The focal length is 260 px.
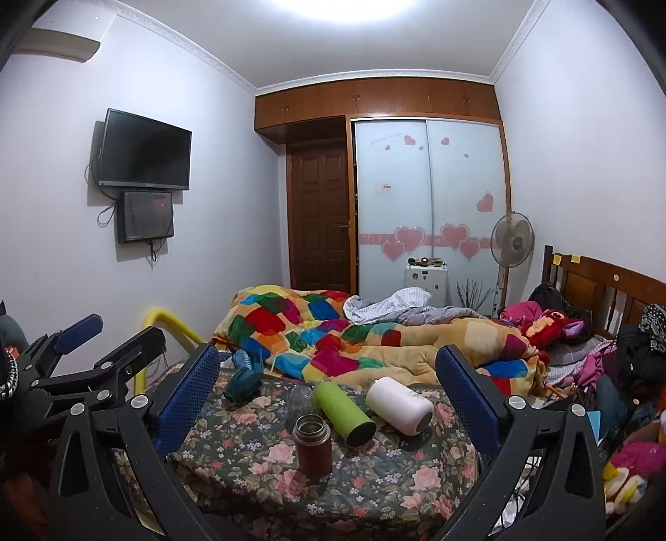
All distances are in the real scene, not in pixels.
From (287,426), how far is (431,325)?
67.3 centimetres

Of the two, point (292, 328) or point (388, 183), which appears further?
point (388, 183)

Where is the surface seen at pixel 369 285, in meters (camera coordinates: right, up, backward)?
(0.429, -0.102, -2.492)

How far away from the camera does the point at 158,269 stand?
4.640 ft

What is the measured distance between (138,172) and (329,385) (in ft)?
4.836

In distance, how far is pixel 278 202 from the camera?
315.7cm

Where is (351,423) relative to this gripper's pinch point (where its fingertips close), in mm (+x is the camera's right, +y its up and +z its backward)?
(49, -240, -292)

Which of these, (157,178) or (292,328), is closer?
(292,328)

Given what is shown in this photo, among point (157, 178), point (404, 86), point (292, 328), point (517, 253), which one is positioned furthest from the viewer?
point (404, 86)

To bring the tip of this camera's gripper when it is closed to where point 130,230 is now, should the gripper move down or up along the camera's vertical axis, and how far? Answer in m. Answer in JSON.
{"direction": "up", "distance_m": 0.282}

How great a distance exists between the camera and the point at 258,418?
1.684 ft

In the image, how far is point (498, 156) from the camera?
73.69 inches

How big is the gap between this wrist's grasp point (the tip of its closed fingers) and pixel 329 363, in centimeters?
78.6

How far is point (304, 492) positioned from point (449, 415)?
1.256ft

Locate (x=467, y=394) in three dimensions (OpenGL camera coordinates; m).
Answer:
(0.062, -0.052, -0.091)

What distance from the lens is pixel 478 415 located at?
0.080 m

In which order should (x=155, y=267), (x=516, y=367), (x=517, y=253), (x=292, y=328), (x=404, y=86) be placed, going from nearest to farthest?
(x=516, y=367) < (x=292, y=328) < (x=155, y=267) < (x=517, y=253) < (x=404, y=86)

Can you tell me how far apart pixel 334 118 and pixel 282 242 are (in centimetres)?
167.2

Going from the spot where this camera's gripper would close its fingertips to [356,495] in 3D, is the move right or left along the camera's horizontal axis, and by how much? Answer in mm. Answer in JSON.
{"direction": "right", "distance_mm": 52}

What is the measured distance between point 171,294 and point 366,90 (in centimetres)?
250.3

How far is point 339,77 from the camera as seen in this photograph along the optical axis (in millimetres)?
2066

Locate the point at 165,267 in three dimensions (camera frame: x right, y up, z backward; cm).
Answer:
(-105.8, 4.9, -147.6)

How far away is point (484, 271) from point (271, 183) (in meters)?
2.571

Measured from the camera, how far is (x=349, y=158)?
2.277 meters

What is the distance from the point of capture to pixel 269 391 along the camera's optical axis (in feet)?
2.022

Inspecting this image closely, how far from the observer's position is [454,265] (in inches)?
86.84

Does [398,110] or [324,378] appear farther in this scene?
[398,110]
